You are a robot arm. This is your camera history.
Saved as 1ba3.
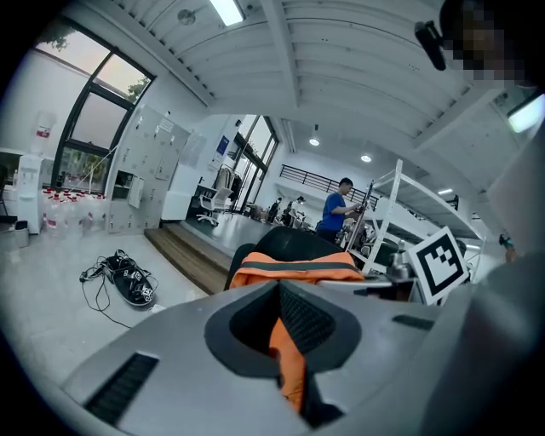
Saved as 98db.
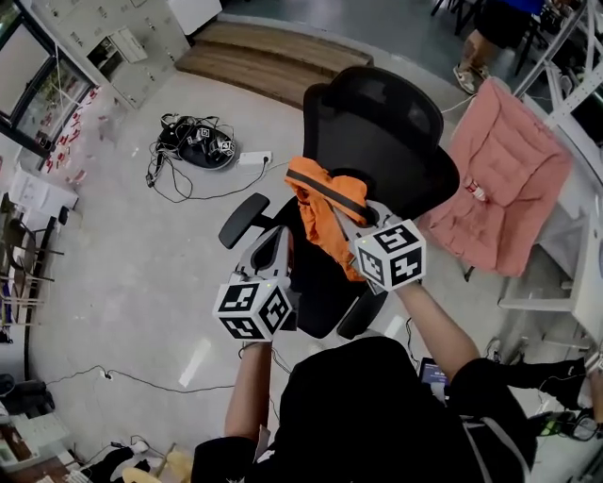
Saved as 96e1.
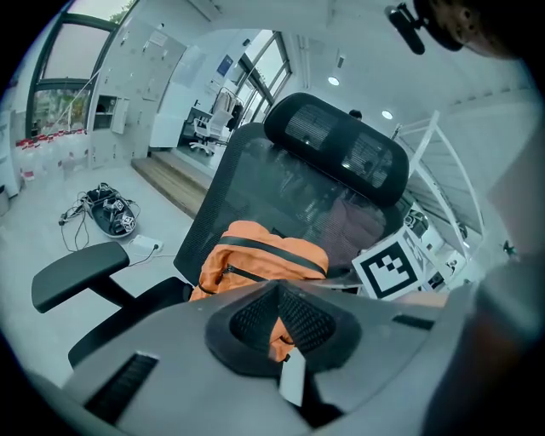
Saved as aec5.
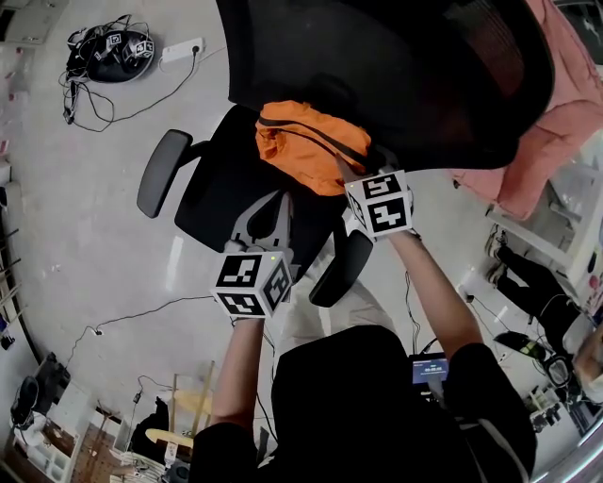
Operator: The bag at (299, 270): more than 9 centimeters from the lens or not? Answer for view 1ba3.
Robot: Yes.
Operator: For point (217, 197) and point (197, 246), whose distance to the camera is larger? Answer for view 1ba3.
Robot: Point (217, 197).
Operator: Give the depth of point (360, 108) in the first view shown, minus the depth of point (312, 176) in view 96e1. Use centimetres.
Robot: 101 centimeters.
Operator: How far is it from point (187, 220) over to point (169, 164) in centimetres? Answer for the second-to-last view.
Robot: Approx. 105 centimeters.
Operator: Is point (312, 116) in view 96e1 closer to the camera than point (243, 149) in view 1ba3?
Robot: Yes.
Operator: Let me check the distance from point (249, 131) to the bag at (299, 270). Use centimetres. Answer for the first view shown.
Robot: Approx. 534 centimeters.
